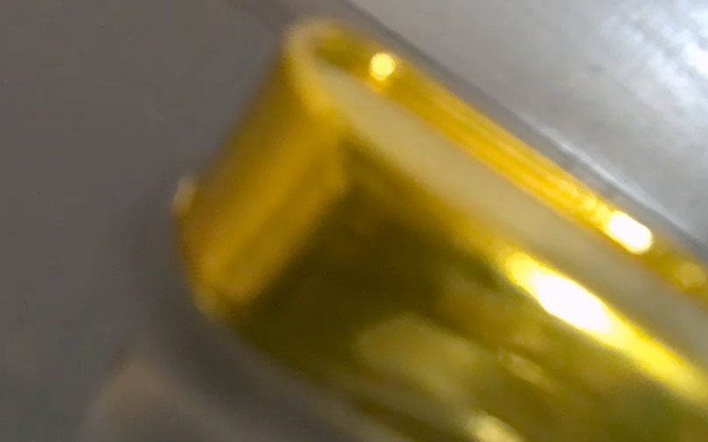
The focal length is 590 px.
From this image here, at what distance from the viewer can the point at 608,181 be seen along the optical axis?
0.087m

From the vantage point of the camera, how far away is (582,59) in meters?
0.078

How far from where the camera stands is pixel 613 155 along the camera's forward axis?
0.085 metres

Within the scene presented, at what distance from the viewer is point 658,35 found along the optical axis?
0.252 feet

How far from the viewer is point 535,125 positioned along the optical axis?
0.083m
